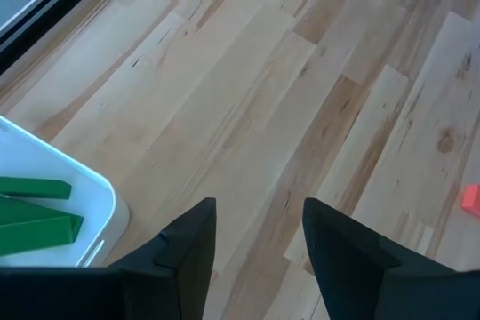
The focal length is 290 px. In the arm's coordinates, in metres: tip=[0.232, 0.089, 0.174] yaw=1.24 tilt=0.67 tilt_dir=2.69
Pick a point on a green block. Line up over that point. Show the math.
Green block: pixel (0, 186)
Going straight down, the gripper lands at: (230, 240)
Error right in the picture: about -0.213 m
Error up in the picture: about 0.043 m
Picture right, in the arm's axes = (cos(yaw), sin(yaw)) = (cos(1.24), sin(1.24)) = (0.325, 0.946)
Picture up, in the arm's axes = (-sin(yaw), cos(yaw)) = (-0.946, 0.325)
Move = error right * picture right + error up * picture up = -0.213 * (0.325, 0.946) + 0.043 * (-0.946, 0.325) = (-0.110, -0.188) m
Target = tip + move = (0.232, 0.089) + (-0.110, -0.188) = (0.122, -0.099) m
Length of the move = sqrt((-0.110)^2 + (-0.188)^2) = 0.218 m
Already lined up (within 0.02 m)? 0.218 >= 0.02, so no
